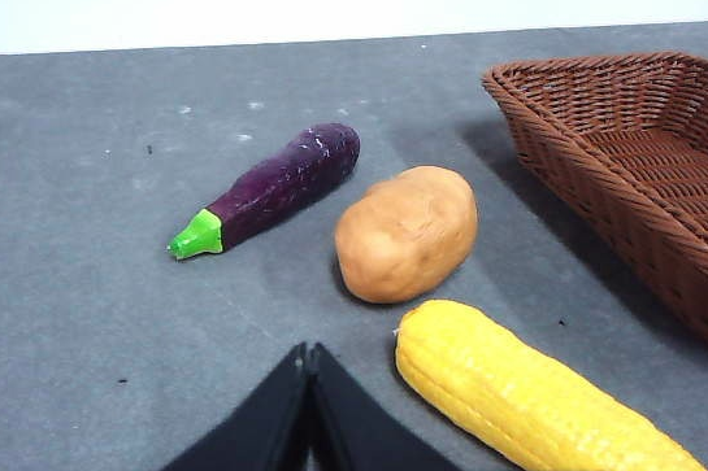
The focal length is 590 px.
With the gripper as reference, the eggplant sits to the left.
With the gripper as reference, the basket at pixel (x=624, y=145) sits to the right.
To be level with the basket, the gripper must still advance 342 millimeters.
The estimated depth of the eggplant from the camera is 367 millimeters.
